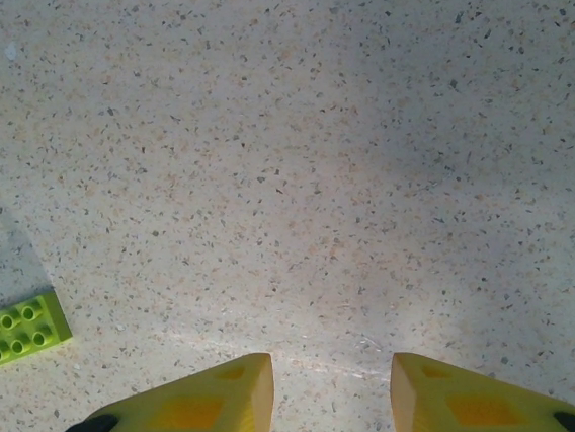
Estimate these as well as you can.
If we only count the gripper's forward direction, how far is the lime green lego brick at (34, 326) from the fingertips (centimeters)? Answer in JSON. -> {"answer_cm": 11.5}
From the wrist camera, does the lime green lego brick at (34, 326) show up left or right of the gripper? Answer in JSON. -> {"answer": "left"}
